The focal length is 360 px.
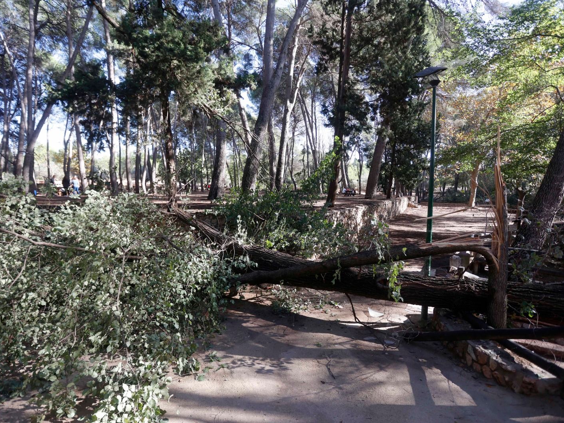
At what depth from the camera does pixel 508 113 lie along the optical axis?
10.7m

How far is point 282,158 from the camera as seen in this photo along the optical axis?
16.0 meters

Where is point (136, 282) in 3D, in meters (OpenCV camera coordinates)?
(-1.52, 0.74, 3.80)

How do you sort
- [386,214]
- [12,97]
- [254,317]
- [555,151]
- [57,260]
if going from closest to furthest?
[57,260], [254,317], [555,151], [386,214], [12,97]

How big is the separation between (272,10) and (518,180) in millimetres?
9302

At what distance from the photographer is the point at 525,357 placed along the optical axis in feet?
12.4

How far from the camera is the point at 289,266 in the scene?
539 centimetres

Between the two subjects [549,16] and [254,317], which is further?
[549,16]

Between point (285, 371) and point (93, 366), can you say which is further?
point (285, 371)

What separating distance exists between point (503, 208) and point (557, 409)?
6.32 feet

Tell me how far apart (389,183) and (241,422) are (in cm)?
1831

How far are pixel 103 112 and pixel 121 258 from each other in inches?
288

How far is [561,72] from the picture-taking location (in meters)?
7.61

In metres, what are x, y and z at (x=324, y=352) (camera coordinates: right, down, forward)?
(0.53, 1.75, 4.49)

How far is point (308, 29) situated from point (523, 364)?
45.5 feet

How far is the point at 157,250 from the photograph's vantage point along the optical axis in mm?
3996

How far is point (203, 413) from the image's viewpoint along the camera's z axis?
127 inches

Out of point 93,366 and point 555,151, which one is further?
point 555,151

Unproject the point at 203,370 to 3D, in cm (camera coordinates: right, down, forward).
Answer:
(-85, 171, 390)

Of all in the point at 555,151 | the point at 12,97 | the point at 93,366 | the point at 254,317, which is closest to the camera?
the point at 93,366

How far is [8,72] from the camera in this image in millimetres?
21750

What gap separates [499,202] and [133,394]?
155 inches

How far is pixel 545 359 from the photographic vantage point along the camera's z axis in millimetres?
3706
